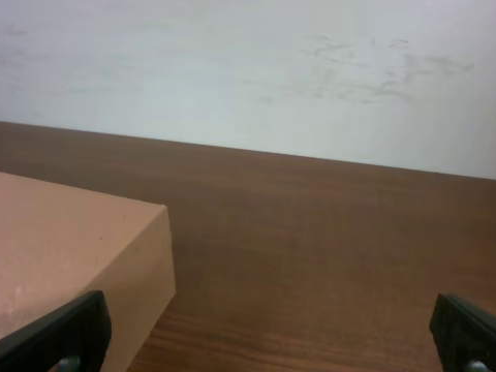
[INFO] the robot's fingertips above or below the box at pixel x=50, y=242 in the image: below
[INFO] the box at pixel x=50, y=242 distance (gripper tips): 19.2cm
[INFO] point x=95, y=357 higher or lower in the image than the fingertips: lower
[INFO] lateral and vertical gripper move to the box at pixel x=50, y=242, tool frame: left: 14.7cm; down: 5.4cm
